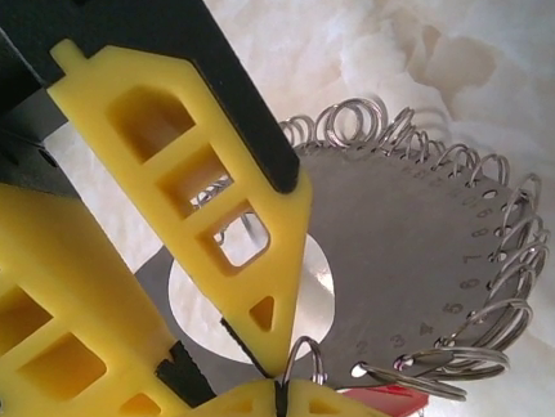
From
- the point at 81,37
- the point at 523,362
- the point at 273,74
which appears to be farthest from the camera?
the point at 273,74

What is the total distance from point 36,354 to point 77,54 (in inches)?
1.82

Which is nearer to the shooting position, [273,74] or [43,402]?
[43,402]

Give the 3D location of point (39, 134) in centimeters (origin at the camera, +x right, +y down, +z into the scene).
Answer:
(-5.9, -1.8, 12.6)

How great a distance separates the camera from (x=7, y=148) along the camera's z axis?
104 mm

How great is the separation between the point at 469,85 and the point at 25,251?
17.1cm

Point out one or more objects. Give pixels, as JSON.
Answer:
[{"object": "keyring", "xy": [423, 251]}, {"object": "red key", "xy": [394, 400]}]

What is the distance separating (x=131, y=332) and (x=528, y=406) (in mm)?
131

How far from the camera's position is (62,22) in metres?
0.071

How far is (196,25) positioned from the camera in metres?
0.075

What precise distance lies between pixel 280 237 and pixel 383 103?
14.9 cm

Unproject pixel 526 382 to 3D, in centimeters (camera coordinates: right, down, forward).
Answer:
(7.9, 5.6, 15.8)

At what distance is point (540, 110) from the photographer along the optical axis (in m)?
0.175

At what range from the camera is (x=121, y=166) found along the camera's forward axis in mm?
76

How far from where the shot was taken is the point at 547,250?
0.518 feet

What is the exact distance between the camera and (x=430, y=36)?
0.210m

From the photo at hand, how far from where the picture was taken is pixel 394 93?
21.5 cm

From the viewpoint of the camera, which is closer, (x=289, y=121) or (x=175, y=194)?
(x=175, y=194)
